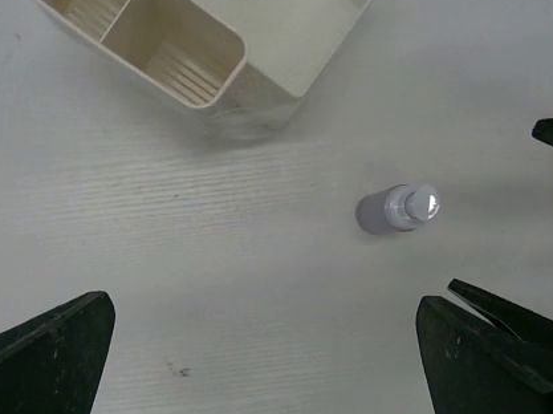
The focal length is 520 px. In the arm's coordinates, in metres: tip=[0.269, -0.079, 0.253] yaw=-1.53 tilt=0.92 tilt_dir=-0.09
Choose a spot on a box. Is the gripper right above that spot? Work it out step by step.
Box: at (150, 43)
Going straight down, the gripper lands at: (222, 274)
Error right in the image ≈ -0.048 m
Error up in the image ≈ 0.144 m
Image right, in the arm's axes = (cos(yaw), sin(yaw)) = (cos(-1.53), sin(-1.53)) = (0.041, -0.999)
Image up, in the arm's axes = (-sin(yaw), cos(yaw)) = (0.999, 0.041)
Move = error right × image right + error up × image up = -0.048 × (0.041, -0.999) + 0.144 × (0.999, 0.041) = (0.142, 0.054) m
Target = tip + move = (0.269, -0.079) + (0.142, 0.054) = (0.411, -0.025) m
Length of the move = √(0.142² + 0.054²) = 0.152 m
Lined up (within 0.02 m)? 0.152 ≥ 0.02, so no
